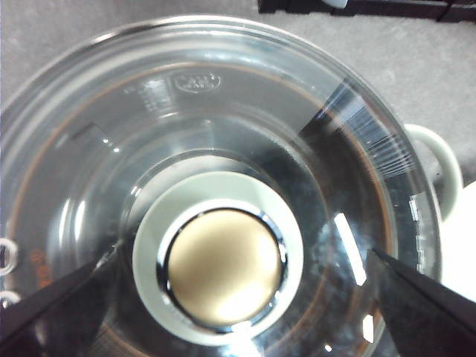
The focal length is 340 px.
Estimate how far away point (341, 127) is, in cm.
20.3
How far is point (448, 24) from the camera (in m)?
0.36
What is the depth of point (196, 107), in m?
0.23
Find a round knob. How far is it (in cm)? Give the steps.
Location: (224, 264)
Endpoints: (213, 210), (235, 323)
Apparent size = sqrt((235 - 213)**2 + (323 - 210)**2) = 115 px
Physical size ~ 3.9 cm
Distance from the camera = focal length * physical size / apparent size = 340 * 3.9 / 115 = 11.5 cm
